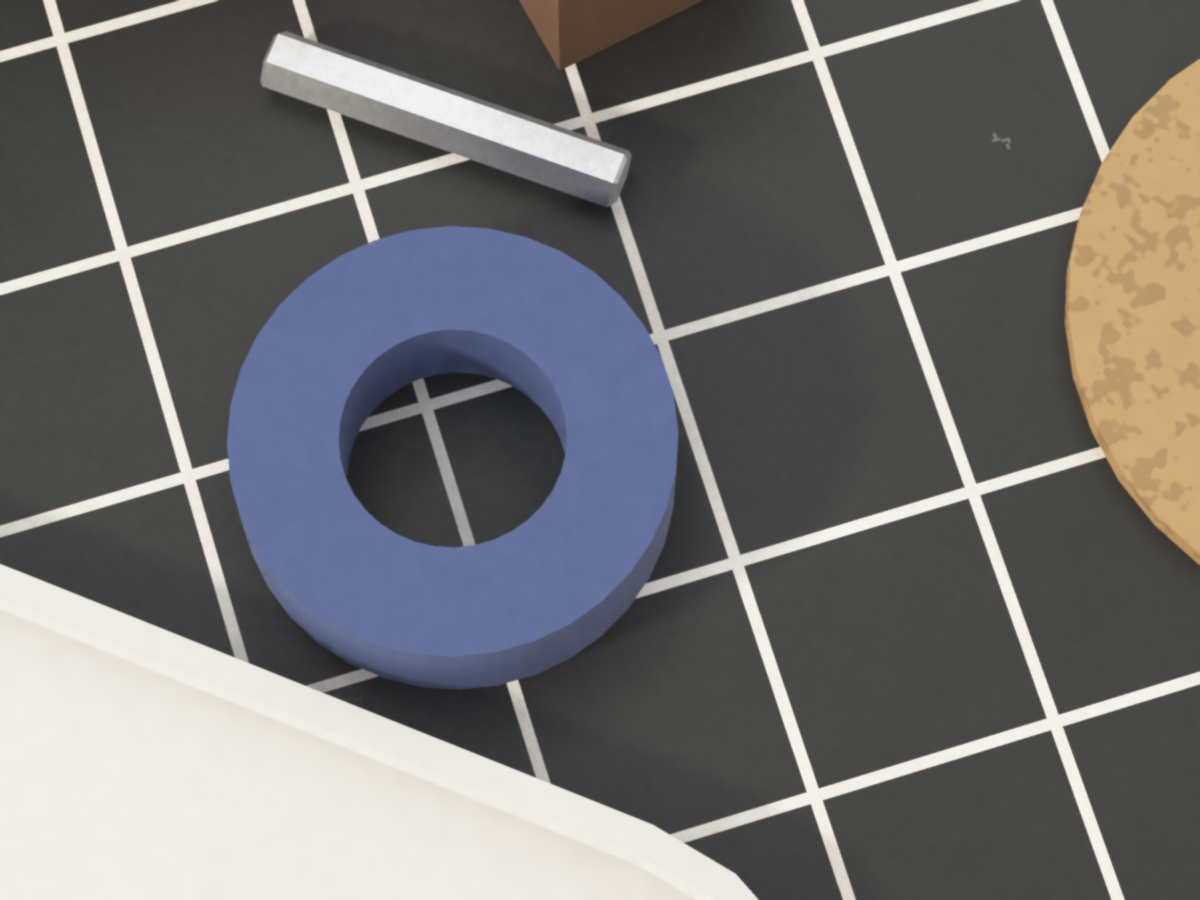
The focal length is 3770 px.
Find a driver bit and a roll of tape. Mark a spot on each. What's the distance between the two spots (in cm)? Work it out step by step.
Driver bit: pixel (445, 118), depth ≈ 55.3 cm
Roll of tape: pixel (402, 339), depth ≈ 53.2 cm
Offset in the image plane ≈ 3.4 cm
Depth offset = 55.3 - 53.2 = 2.1 cm
Total distance = √(offset in the image plane² + depth offset²) = √(3.4² + 2.1²) = 4.0 cm
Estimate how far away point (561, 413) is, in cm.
53.3
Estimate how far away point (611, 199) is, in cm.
55.3
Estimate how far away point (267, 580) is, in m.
0.535
